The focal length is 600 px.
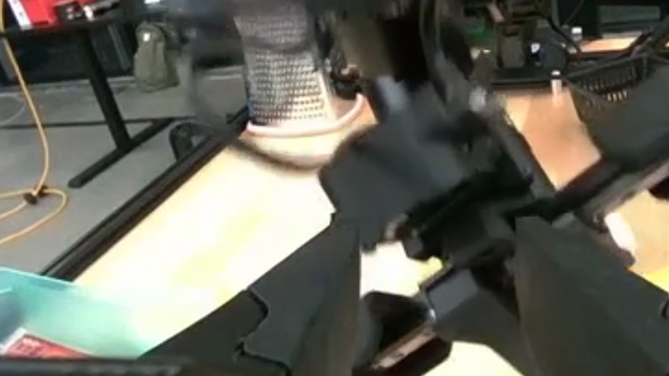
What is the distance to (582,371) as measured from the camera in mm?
77

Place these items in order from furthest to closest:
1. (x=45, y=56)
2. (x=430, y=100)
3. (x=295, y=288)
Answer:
(x=45, y=56), (x=430, y=100), (x=295, y=288)

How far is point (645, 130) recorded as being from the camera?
0.192 meters

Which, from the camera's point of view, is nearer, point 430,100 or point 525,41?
point 430,100

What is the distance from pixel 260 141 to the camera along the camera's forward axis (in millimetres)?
808

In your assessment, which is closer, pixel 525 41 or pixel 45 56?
pixel 525 41

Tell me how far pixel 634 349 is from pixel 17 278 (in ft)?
1.724

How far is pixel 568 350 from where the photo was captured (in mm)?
81

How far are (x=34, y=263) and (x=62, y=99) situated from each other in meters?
2.419

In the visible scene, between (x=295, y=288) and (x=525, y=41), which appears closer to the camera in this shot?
(x=295, y=288)

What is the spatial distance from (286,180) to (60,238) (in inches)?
89.27

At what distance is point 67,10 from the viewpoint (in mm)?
2660

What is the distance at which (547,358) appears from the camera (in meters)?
0.088

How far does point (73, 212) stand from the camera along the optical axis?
2.870 m

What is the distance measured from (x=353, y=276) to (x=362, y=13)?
0.155 m

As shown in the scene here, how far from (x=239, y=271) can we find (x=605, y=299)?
19.55 inches

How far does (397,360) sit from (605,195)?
12.6 centimetres

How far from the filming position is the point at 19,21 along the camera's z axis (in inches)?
109.71

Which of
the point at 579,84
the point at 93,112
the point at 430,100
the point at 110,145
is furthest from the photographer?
the point at 93,112

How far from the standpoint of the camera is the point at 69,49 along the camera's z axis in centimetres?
459.9

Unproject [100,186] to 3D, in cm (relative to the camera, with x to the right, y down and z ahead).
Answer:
(-114.8, -1.6, 306.6)

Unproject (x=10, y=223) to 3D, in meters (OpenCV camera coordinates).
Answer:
(-1.492, 0.155, 2.901)

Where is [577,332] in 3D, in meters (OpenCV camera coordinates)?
(0.032, 0.019, 0.077)
